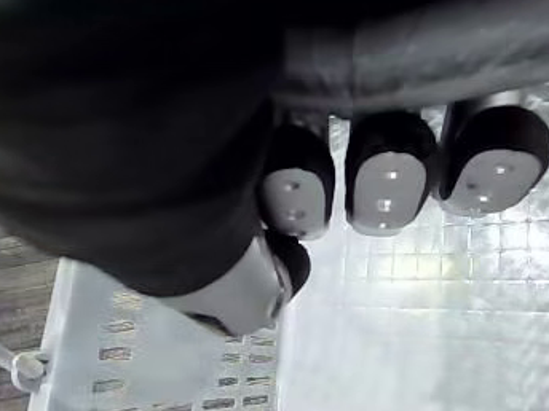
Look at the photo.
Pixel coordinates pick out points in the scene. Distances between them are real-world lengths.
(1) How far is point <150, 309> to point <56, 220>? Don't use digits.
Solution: Nineteen centimetres.
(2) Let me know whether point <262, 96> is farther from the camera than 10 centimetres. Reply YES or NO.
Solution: NO.
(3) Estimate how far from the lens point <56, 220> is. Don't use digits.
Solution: Six centimetres.
